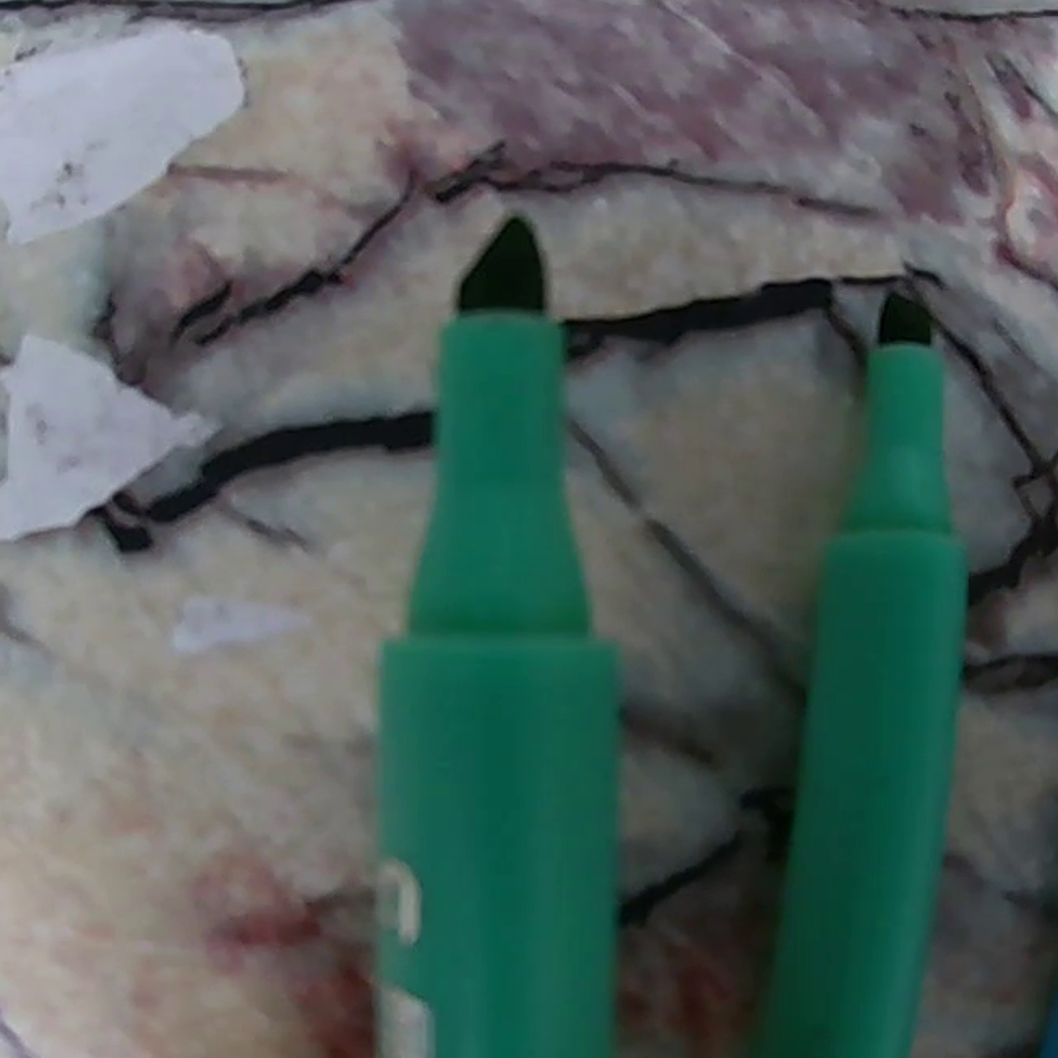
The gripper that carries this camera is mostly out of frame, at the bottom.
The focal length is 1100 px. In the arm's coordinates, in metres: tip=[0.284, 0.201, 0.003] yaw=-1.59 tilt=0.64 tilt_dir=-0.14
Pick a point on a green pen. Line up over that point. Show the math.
Green pen: at (497, 683)
Spot straight below the gripper: (526, 1024)
Error right in the picture ≈ -0.006 m
Error up in the picture ≈ 0.032 m
Picture right, in the arm's axes = (cos(yaw), sin(yaw)) = (cos(-1.59), sin(-1.59)) = (-0.019, -1.000)
Picture up, in the arm's axes = (-sin(yaw), cos(yaw)) = (1.000, -0.019)
Move = error right × picture right + error up × picture up = -0.006 × (-0.019, -1.000) + 0.032 × (1.000, -0.019) = (0.032, 0.005) m
Goal = tip + move = (0.284, 0.201) + (0.032, 0.005) = (0.316, 0.206) m
Distance to move = √(0.032² + 0.005²) = 0.032 m
Lined up to begin with (within 0.02 m)? 0.032 ≥ 0.02, so no
